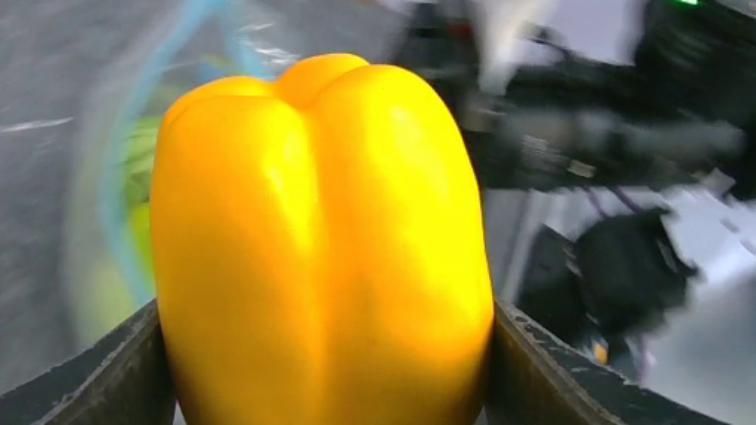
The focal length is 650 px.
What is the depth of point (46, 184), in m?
0.446
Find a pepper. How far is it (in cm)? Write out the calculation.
Pixel: (324, 293)
Endpoints: (157, 299), (483, 252)
Size in pixels = √((483 - 157)² + (299 - 252)²) = 329 px
Actual size ≈ 5.8 cm
Distance = focal length · actual size / size in pixels = 650 · 5.8 / 329 = 11.5 cm
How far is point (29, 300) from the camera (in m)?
0.404
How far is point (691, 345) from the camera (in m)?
0.645
